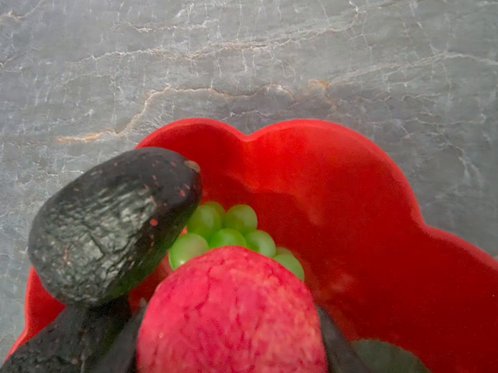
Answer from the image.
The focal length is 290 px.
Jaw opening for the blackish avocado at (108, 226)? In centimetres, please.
It's about 5.1 cm across.

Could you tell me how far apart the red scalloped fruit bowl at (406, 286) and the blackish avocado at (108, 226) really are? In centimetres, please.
Somewhere around 13.5 cm.

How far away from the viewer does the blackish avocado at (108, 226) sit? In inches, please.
That's 4.7 in.

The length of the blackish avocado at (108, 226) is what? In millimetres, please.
Maybe 83 mm.

